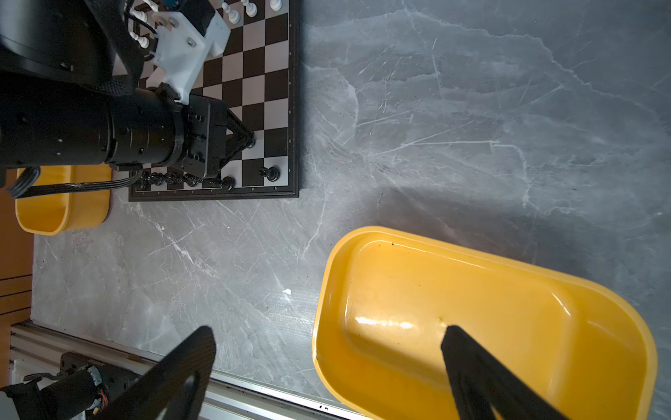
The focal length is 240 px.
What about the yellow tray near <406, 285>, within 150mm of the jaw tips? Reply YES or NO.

NO.

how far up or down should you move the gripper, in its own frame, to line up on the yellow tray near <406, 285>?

Down by 112mm.

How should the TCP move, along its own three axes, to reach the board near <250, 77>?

Left by 103mm, up by 86mm, forward by 305mm.

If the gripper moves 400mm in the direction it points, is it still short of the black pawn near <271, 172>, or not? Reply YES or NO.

NO.

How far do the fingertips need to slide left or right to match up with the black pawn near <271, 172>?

Left by 69mm.

